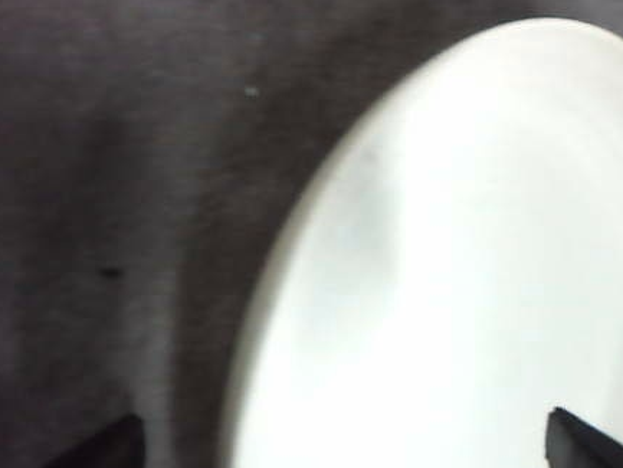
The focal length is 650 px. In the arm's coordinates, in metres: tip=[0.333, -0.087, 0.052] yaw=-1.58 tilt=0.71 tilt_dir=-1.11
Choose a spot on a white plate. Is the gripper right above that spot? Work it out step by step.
White plate: pixel (501, 254)
Where the gripper would land: (269, 398)
Offset right in the image ≈ 0.083 m
Offset up in the image ≈ 0.031 m
Image right, in the arm's axes = (cos(yaw), sin(yaw)) = (cos(-1.58), sin(-1.58)) = (-0.009, -1.000)
Image up, in the arm's axes = (-sin(yaw), cos(yaw)) = (1.000, -0.009)
Move = offset right · image right + offset up · image up = 0.083 · (-0.009, -1.000) + 0.031 · (1.000, -0.009) = (0.030, -0.083) m
Target = tip + move = (0.333, -0.087) + (0.030, -0.083) = (0.363, -0.170) m
Length of the move = √(0.030² + (-0.083)²) = 0.088 m
Lined up (within 0.02 m)? 0.088 ≥ 0.02, so no
